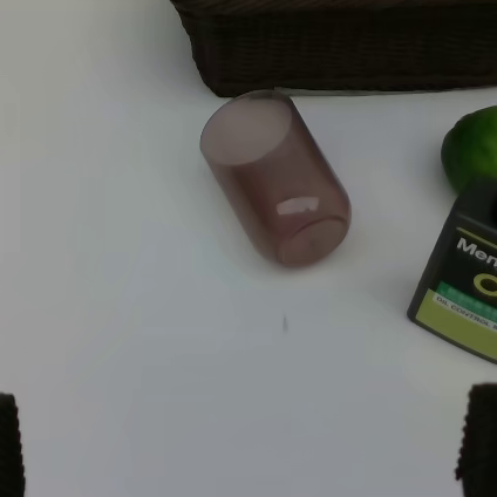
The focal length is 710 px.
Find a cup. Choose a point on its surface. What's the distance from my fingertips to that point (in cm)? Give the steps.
Where the fingertips would meet: at (241, 411), depth ≈ 12.4 cm
Cup: at (277, 195), depth ≈ 40.5 cm
Forward = object depth − fingertip depth = 40.5 − 12.4 = 28.1 cm
Right of the fingertips ≈ 2.8 cm
Down from the fingertips ≈ -5.5 cm
Distance = √(forward² + right² + down²) = √(28.1² + 2.8² + (-5.5)²) = 28.8 cm
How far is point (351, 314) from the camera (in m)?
0.426
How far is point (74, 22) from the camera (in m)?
0.581
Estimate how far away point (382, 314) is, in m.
0.426
